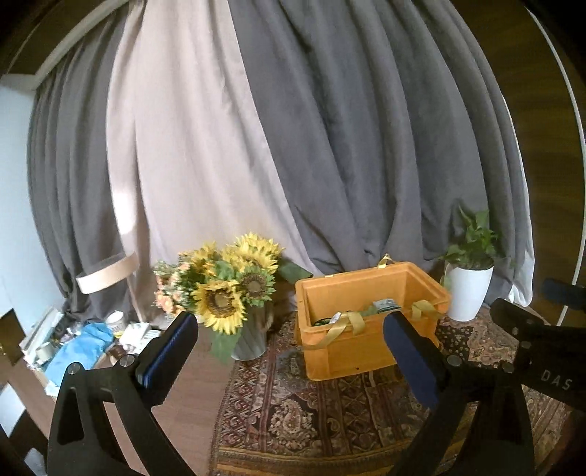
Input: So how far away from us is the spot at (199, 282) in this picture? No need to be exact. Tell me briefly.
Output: It's roughly 14 in from the lens.
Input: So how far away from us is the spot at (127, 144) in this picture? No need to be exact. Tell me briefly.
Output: It's roughly 18 in from the lens.
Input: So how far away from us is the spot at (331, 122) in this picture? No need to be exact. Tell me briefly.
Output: It's roughly 18 in from the lens.
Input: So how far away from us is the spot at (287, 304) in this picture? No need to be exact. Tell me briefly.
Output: It's roughly 25 in from the lens.
